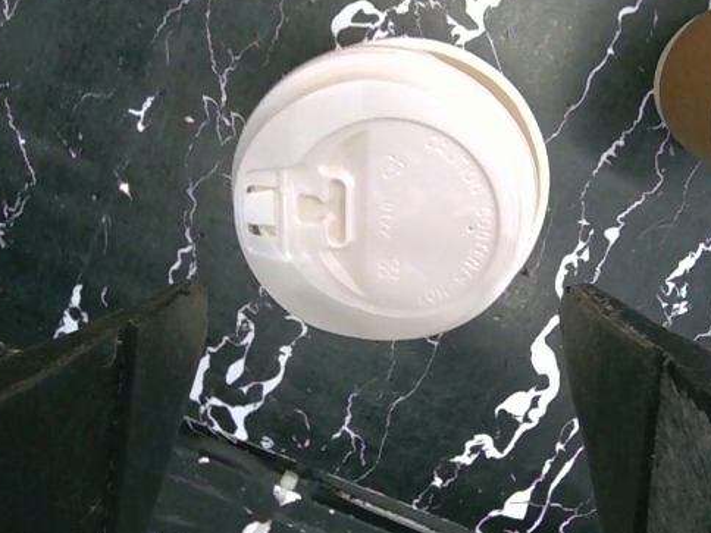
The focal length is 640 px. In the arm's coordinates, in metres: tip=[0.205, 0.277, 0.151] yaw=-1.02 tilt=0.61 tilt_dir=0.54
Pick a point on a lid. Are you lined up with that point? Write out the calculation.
Lid: pixel (387, 173)
Spot straight below the gripper: (381, 254)
Error right in the picture ≈ 0.002 m
Error up in the picture ≈ 0.024 m
Picture right, in the arm's axes = (cos(yaw), sin(yaw)) = (cos(-1.02), sin(-1.02)) = (0.523, -0.852)
Picture up, in the arm's axes = (-sin(yaw), cos(yaw)) = (0.852, 0.523)
Move = error right × picture right + error up × picture up = 0.002 × (0.523, -0.852) + 0.024 × (0.852, 0.523) = (0.021, 0.011) m
Goal = tip + move = (0.205, 0.277) + (0.021, 0.011) = (0.226, 0.288) m
Distance to move = √(0.021² + 0.011²) = 0.024 m
Lined up (within 0.02 m)? 0.024 ≥ 0.02, so no
